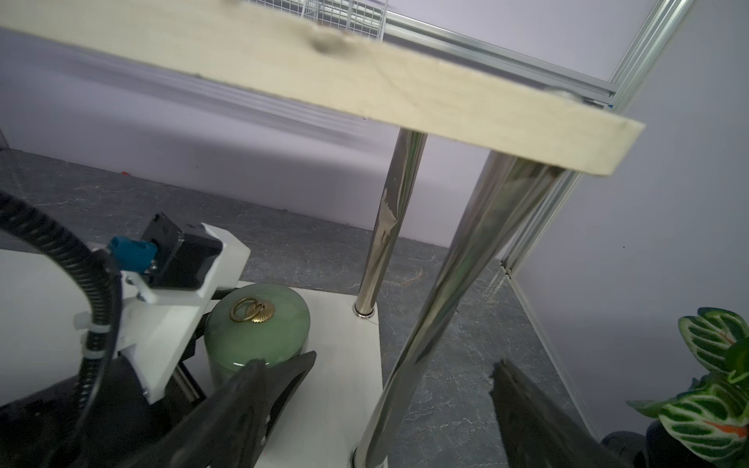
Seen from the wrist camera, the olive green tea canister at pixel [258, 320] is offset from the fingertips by 9.5 centimetres to the left.
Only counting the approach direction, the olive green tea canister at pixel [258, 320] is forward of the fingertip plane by 9.3 centimetres.
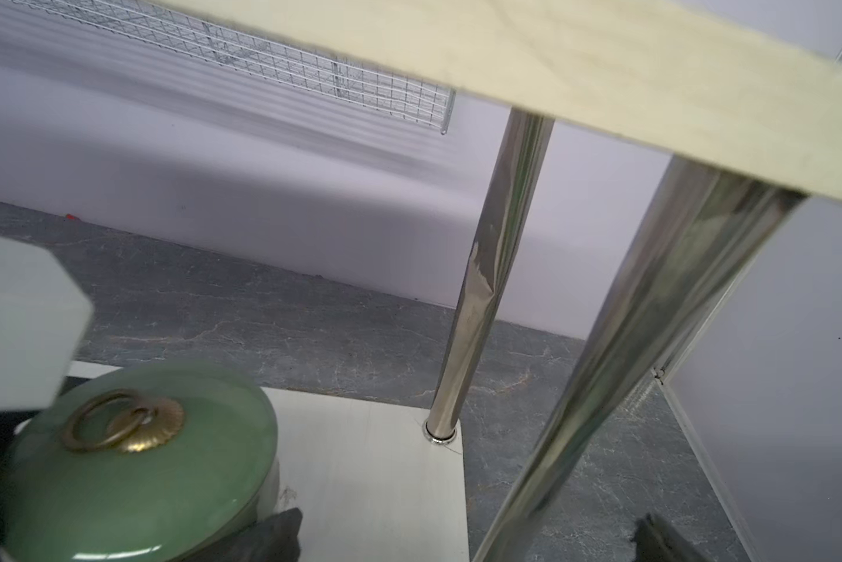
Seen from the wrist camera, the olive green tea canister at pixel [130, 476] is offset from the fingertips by 10.4 centimetres to the left.
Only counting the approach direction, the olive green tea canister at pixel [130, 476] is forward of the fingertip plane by 2.6 centimetres.
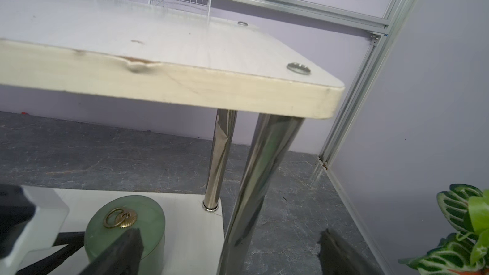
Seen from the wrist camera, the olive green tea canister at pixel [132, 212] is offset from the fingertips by 10.9 centimetres to the left.
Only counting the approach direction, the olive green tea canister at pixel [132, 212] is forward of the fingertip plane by 10.5 centimetres.
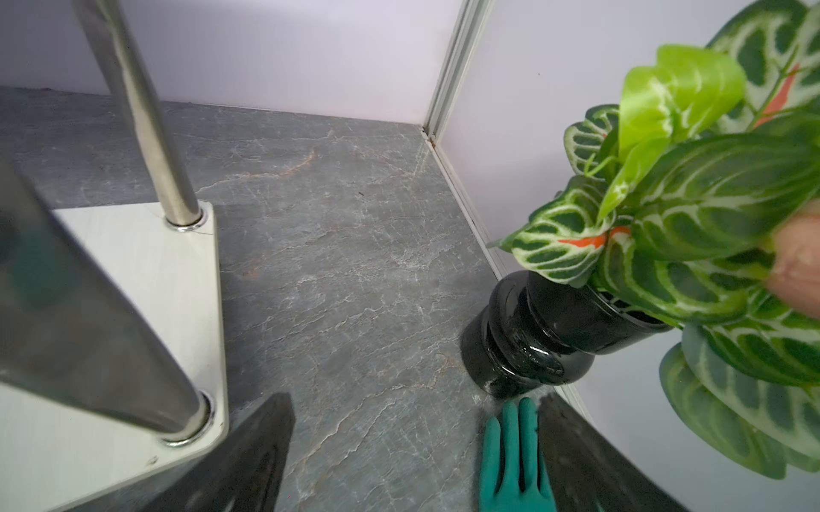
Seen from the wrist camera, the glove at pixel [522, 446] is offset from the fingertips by 10.6 centimetres to the right.
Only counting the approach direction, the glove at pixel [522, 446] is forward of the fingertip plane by 10.9 centimetres.
